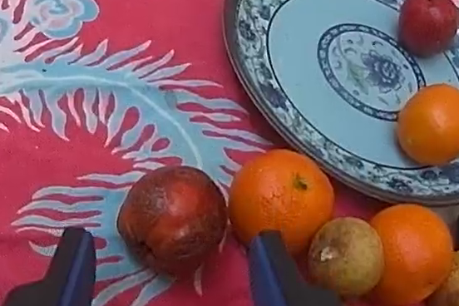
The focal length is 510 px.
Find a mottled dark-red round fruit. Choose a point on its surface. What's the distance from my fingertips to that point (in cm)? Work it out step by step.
Where the fingertips would meet: at (166, 246), depth ≈ 13.1 cm
Mottled dark-red round fruit: at (175, 220), depth ≈ 13.6 cm
Ahead = object depth - fingertip depth = 13.6 - 13.1 = 0.5 cm
Right of the fingertips ≈ 0.2 cm
Down from the fingertips ≈ -0.6 cm
Straight-line distance = √(ahead² + right² + down²) = √(0.5² + 0.2² + (-0.6)²) = 0.8 cm
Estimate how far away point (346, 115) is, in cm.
19.9
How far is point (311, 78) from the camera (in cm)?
20.7
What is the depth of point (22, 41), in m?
0.200
